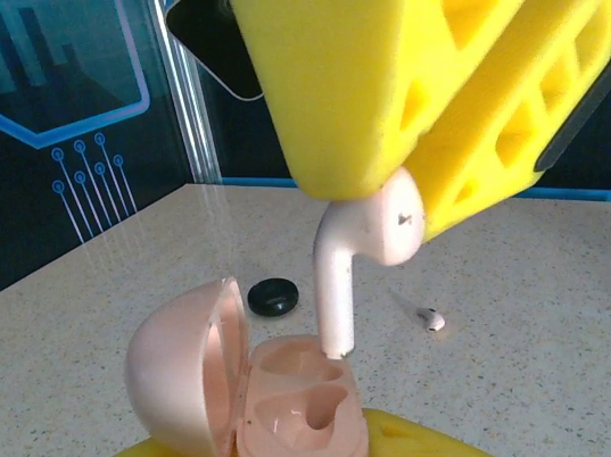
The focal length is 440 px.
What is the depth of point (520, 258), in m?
0.443
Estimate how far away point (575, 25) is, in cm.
7.2
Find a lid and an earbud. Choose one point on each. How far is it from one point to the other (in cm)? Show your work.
Lid: at (187, 364), depth ≈ 5.8 cm
Earbud: at (381, 226), depth ≈ 6.2 cm
Gap across the image ≈ 3.2 cm
Depth gap = 6.2 - 5.8 = 0.4 cm
Total distance = √(gap across the image² + depth gap²) = √(3.2² + 0.4²) = 3.2 cm
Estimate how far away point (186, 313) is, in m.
0.070
